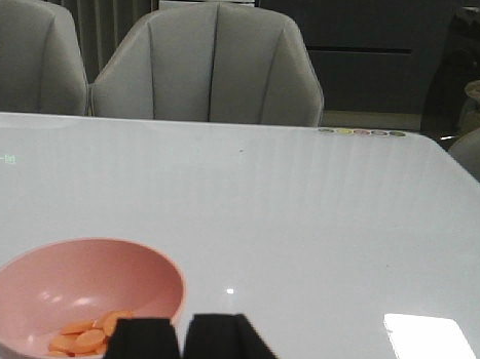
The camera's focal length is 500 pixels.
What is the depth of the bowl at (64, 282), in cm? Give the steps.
Actual size ~ 13.2 cm
Edge pixels: (1, 357), (152, 249)
Apparent size = sqrt((152 - 1)**2 + (357 - 249)**2) = 186 px
Distance = focal length * actual size / apparent size = 500 * 13.2 / 186 = 35.5 cm
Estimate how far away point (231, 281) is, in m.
0.44
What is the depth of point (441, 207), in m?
0.57
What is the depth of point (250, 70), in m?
1.02
